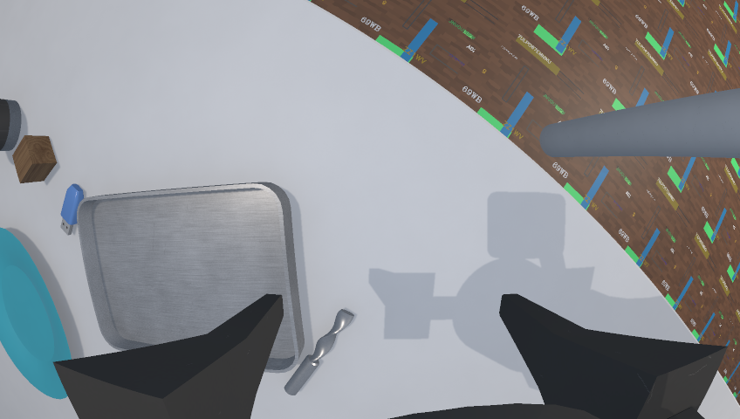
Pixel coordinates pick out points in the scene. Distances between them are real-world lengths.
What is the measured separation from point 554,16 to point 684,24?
2.062 ft

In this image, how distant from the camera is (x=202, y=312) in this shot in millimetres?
207

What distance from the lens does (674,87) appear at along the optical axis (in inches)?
30.11

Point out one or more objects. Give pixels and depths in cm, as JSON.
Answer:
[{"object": "tray", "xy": [190, 263], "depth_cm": 20.2}, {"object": "block", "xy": [34, 159], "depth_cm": 17.6}, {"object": "plate", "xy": [30, 319], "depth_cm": 22.0}, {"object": "plug", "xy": [71, 208], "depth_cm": 19.4}]

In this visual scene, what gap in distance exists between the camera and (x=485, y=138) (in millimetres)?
189

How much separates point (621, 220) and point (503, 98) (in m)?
0.52

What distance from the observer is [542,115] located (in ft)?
2.63

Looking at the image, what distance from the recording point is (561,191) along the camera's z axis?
19.2cm

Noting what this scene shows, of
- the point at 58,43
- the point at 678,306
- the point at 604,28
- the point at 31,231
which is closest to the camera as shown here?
the point at 58,43

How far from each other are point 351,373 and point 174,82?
228 millimetres

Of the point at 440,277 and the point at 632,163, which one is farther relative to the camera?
the point at 632,163

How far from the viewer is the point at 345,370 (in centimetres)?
21.2

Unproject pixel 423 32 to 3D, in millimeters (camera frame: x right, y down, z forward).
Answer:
(137, -452, 787)

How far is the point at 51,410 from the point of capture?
244 mm

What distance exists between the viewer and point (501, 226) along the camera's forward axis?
19.6 centimetres

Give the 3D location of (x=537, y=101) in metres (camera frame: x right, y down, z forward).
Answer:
(0.445, -0.285, 0.799)

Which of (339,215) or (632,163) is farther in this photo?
(632,163)

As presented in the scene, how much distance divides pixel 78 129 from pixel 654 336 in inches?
19.71
